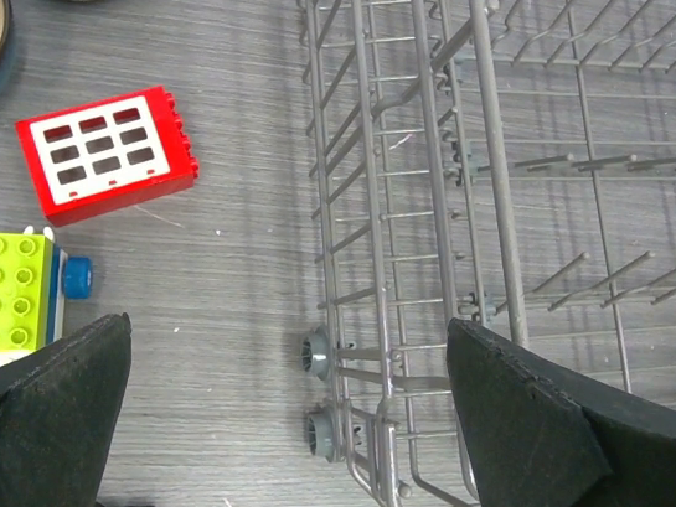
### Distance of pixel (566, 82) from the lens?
Somewhere near 47.3 centimeters.

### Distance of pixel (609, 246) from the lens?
Somewhere near 44.8 centimeters.

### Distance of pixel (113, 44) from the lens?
Somewhere near 37.6 centimeters.

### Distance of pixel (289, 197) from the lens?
Somewhere near 39.0 centimeters.

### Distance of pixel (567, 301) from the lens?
Somewhere near 43.1 centimeters.

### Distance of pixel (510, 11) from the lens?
Somewhere near 46.3 centimeters.

